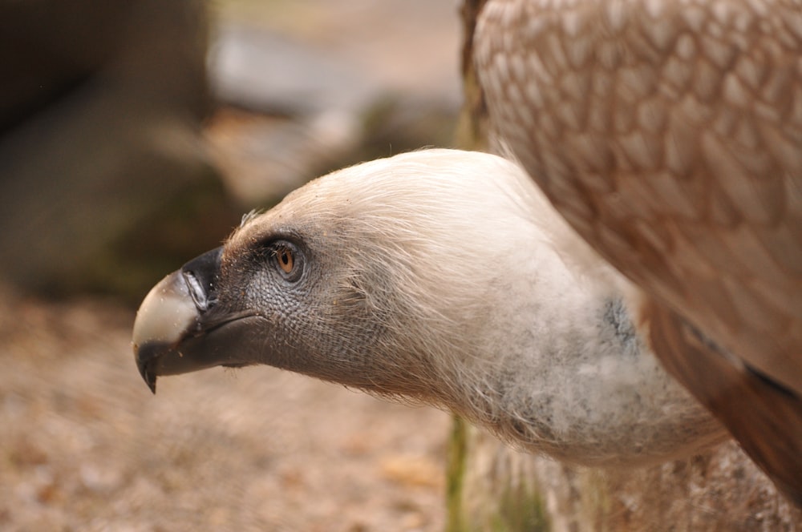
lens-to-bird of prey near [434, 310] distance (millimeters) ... 596
